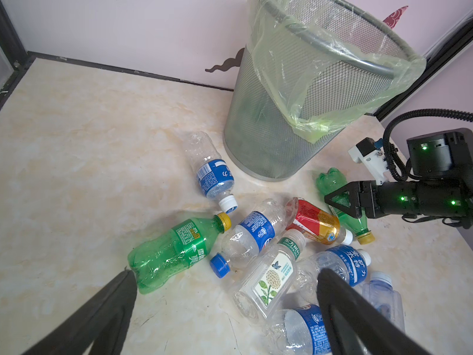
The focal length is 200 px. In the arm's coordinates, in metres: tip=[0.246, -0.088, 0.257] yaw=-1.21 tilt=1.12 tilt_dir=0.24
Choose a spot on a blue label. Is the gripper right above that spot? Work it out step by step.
Blue label: pixel (255, 223)
Spot straight below the gripper: (182, 314)
Error right in the picture ~ 0.103 m
Error up in the picture ~ 0.113 m
Picture right, in the arm's axes = (cos(yaw), sin(yaw)) = (cos(-1.21), sin(-1.21)) = (0.353, -0.936)
Picture up, in the arm's axes = (-sin(yaw), cos(yaw)) = (0.936, 0.353)
Move = error right * picture right + error up * picture up = 0.103 * (0.353, -0.936) + 0.113 * (0.936, 0.353) = (0.142, -0.057) m
Goal = tip + move = (0.246, -0.088) + (0.142, -0.057) = (0.388, -0.145) m
Distance to move = sqrt(0.142**2 + (-0.057)**2) = 0.153 m
Lined up (within 0.02 m)? 0.153 >= 0.02, so no
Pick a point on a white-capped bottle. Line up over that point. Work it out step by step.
White-capped bottle: pixel (210, 168)
Spot straight below the gripper: (182, 314)
Error right in the picture ~ 0.023 m
Error up in the picture ~ 0.202 m
Picture right, in the arm's axes = (cos(yaw), sin(yaw)) = (cos(-1.21), sin(-1.21)) = (0.353, -0.936)
Picture up, in the arm's axes = (-sin(yaw), cos(yaw)) = (0.936, 0.353)
Move = error right * picture right + error up * picture up = 0.023 * (0.353, -0.936) + 0.202 * (0.936, 0.353) = (0.197, 0.050) m
Goal = tip + move = (0.246, -0.088) + (0.197, 0.050) = (0.443, -0.038) m
Distance to move = sqrt(0.197**2 + 0.050**2) = 0.203 m
Lined up already (within 0.02 m)? 0.203 >= 0.02, so no
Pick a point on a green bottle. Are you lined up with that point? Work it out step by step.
Green bottle: pixel (165, 255)
Spot straight below the gripper: (182, 314)
Error right in the picture ~ -0.033 m
Error up in the picture ~ 0.059 m
Picture right, in the arm's axes = (cos(yaw), sin(yaw)) = (cos(-1.21), sin(-1.21)) = (0.353, -0.936)
Picture up, in the arm's axes = (-sin(yaw), cos(yaw)) = (0.936, 0.353)
Move = error right * picture right + error up * picture up = -0.033 * (0.353, -0.936) + 0.059 * (0.936, 0.353) = (0.044, 0.052) m
Goal = tip + move = (0.246, -0.088) + (0.044, 0.052) = (0.290, -0.036) m
Distance to move = sqrt(0.044**2 + 0.052**2) = 0.068 m
Lined up (within 0.02 m)? 0.068 >= 0.02, so no
